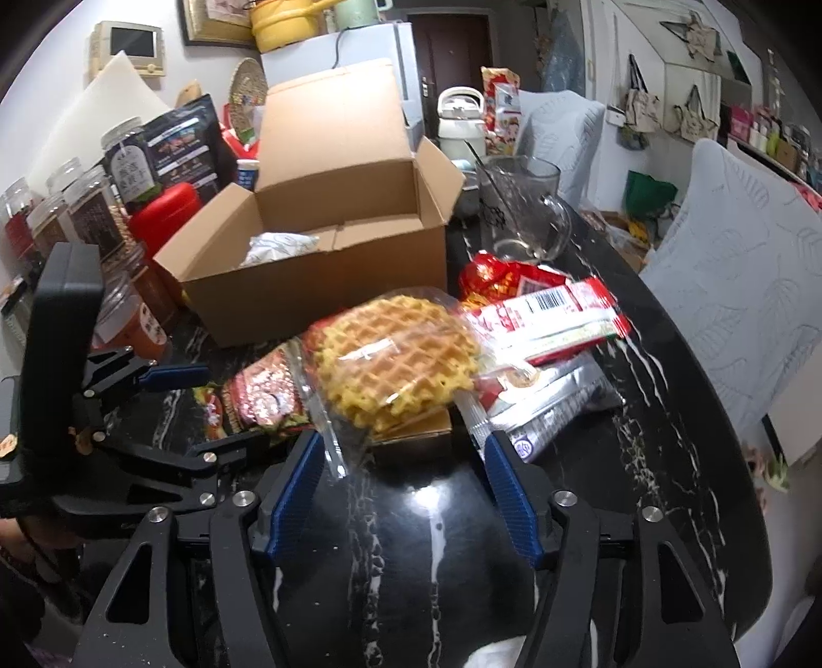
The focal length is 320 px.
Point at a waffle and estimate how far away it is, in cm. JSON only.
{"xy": [392, 360], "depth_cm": 16.0}
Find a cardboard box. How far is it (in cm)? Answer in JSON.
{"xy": [340, 174], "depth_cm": 38.2}
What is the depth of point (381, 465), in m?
0.186
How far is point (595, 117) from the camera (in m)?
0.392
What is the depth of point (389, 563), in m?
0.149
